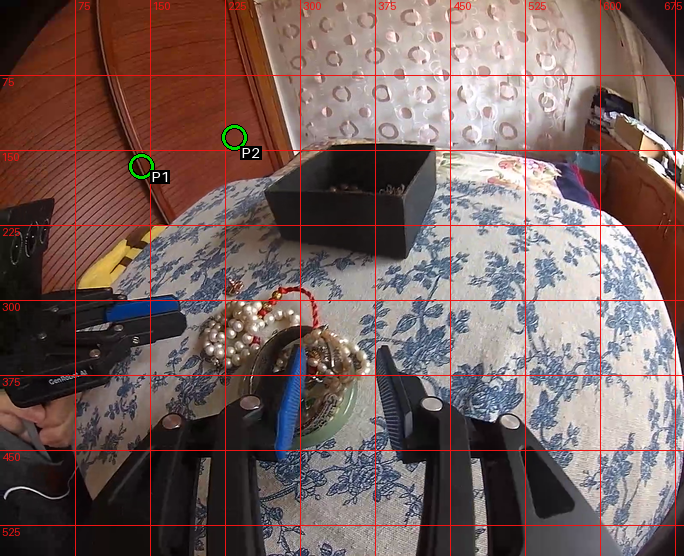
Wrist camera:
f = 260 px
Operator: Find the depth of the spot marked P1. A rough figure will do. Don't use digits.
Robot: Sixty-four centimetres.
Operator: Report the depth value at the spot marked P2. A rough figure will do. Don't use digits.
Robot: One hundred centimetres.
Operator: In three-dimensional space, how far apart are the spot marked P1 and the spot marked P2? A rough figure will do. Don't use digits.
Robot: Fifty centimetres.
